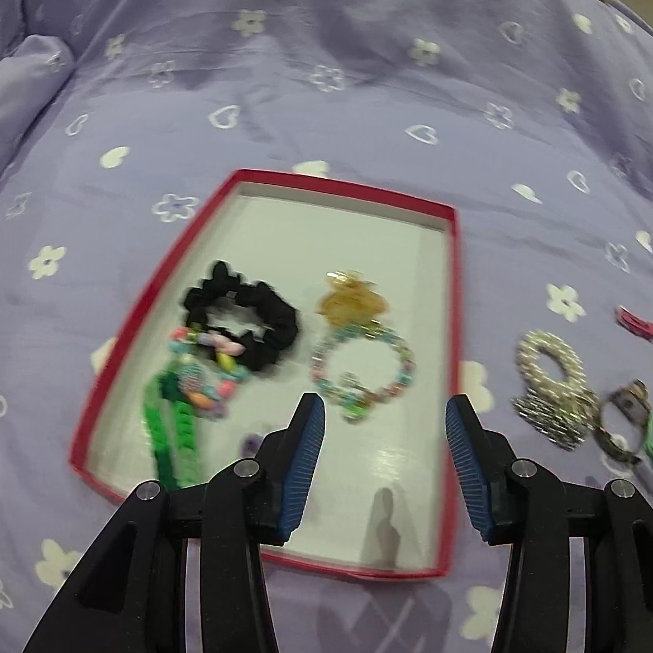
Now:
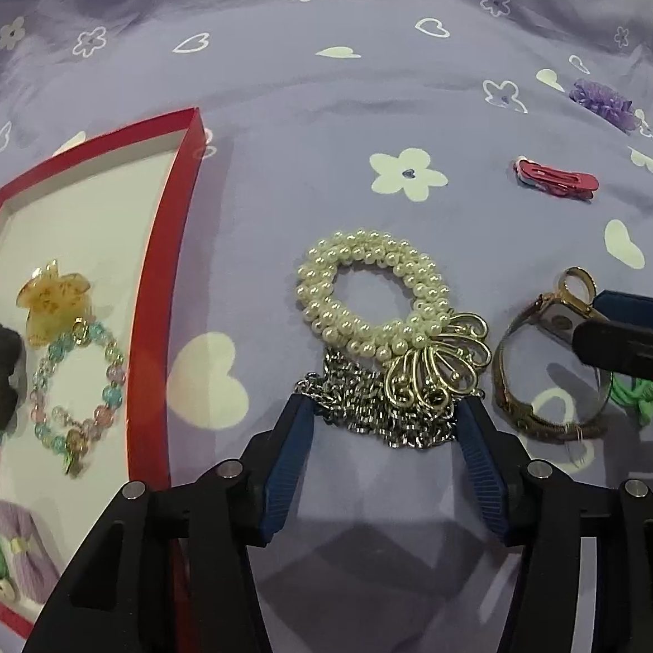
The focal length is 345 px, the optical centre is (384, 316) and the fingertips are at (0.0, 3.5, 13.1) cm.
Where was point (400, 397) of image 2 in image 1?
[562, 419]
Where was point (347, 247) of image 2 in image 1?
[544, 340]
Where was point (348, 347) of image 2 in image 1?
[541, 388]
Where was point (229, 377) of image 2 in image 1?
[481, 386]
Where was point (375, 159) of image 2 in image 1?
[549, 287]
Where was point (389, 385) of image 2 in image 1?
[558, 412]
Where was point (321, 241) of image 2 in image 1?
[530, 331]
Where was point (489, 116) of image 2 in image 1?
[608, 271]
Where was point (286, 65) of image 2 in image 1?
[494, 190]
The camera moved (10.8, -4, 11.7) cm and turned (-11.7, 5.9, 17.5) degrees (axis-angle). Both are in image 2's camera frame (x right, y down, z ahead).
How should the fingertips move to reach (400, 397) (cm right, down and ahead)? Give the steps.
Same point in image 1: (562, 419)
Lens distortion: too large to triangulate
Depth ≈ 12.1 cm
Right of the camera = (x − centre x) × depth / focal length = (400 − 384) × 12.1 / 345 = 0.6 cm
Down from the camera = (y − centre y) × depth / focal length = (397 − 316) × 12.1 / 345 = 2.8 cm
Offset = (right, down, depth) − fingertips = (0.6, 2.8, 12.1) − (0.0, 3.5, 13.1) = (0.6, -0.7, -1.0) cm
If I closed now, would that point be between the fingertips? yes
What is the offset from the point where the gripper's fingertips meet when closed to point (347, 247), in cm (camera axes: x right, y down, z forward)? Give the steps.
Same point in image 1: (544, 340)
Lens distortion: too large to triangulate
Depth ≈ 14.5 cm
Right of the camera = (x − centre x) × depth / focal length = (347 − 384) × 14.5 / 345 = -1.6 cm
Down from the camera = (y − centre y) × depth / focal length = (247 − 316) × 14.5 / 345 = -2.9 cm
Offset = (right, down, depth) − fingertips = (-1.6, -2.9, 14.5) − (0.0, 3.5, 13.1) = (-1.6, -6.4, 1.4) cm
If I closed now, would that point be between the fingertips? no
